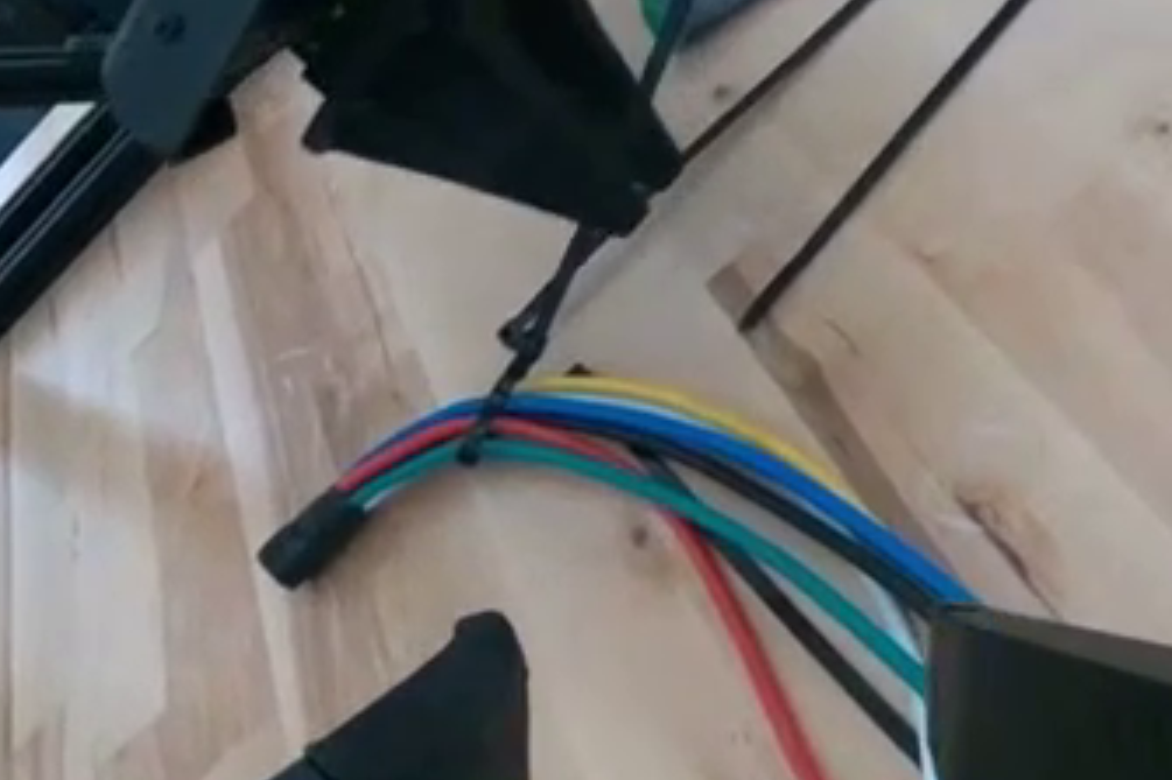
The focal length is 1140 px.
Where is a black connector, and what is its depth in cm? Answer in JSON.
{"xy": [323, 529], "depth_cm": 34.9}
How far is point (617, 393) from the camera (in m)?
0.310
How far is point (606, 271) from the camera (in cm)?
34.0
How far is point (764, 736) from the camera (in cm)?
24.5
